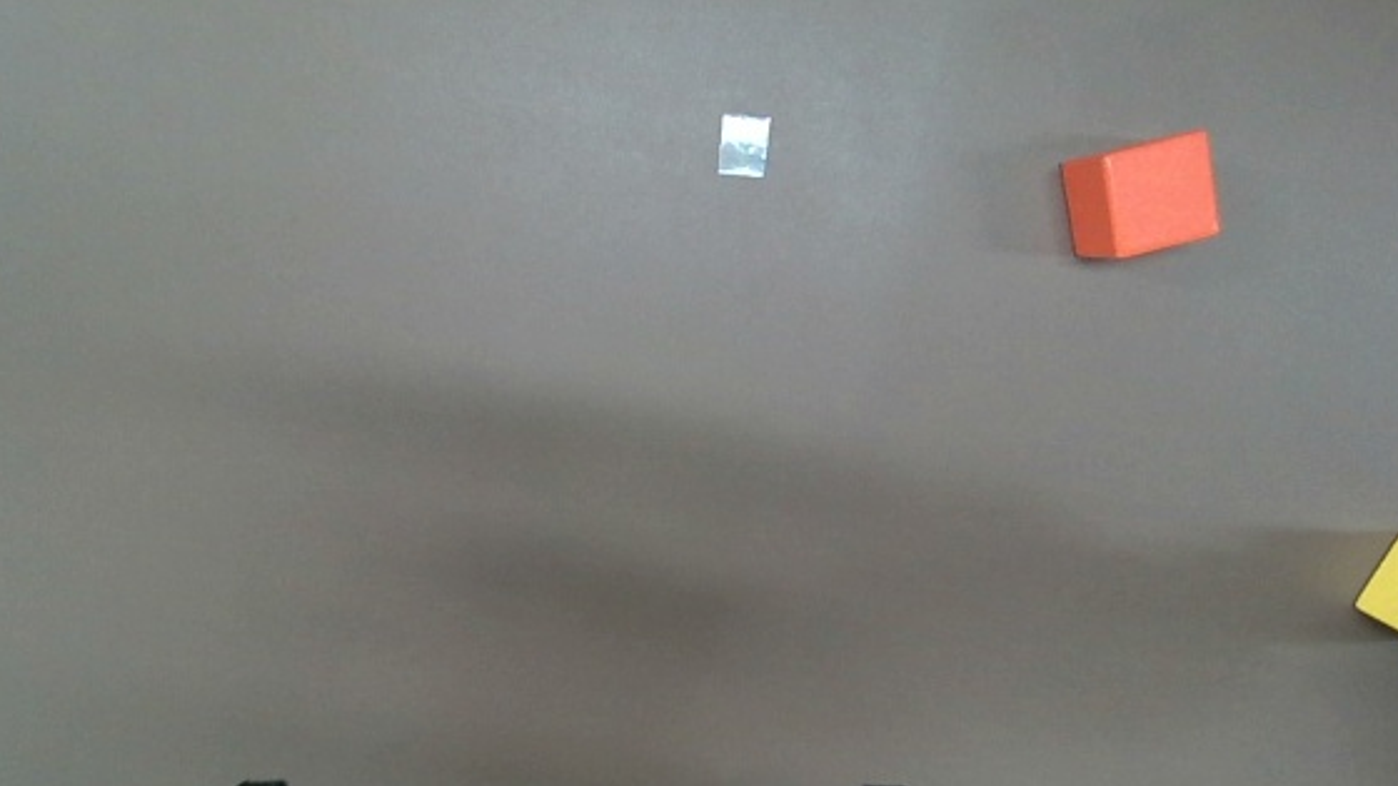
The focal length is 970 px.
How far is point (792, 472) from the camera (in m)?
0.530
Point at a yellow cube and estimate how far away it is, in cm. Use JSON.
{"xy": [1394, 595], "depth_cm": 52.1}
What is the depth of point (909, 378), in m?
0.519
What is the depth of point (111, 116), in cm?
49.6
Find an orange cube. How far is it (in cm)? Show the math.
Pixel: (1139, 200)
Endpoints: (1130, 149), (1155, 251)
Apparent size = √((1155 − 1130)² + (251 − 149)²) = 105 px
Actual size ≈ 4.9 cm
Depth = focal length × actual size / apparent size = 970 × 4.9 / 105 = 45.3 cm
